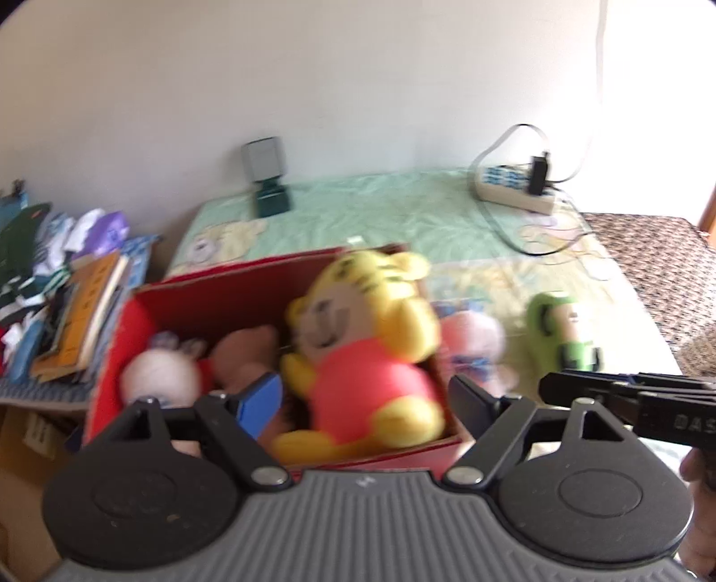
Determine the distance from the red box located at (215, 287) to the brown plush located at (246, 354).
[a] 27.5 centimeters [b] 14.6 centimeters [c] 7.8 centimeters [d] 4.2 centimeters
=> c
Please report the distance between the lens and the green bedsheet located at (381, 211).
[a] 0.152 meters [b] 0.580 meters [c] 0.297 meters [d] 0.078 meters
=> b
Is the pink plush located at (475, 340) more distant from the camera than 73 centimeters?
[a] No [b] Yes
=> a
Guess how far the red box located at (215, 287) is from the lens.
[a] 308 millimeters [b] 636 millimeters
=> a
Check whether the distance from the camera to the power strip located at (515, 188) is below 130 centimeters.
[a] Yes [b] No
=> a
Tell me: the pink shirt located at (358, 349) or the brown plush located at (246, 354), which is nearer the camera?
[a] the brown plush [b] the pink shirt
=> b
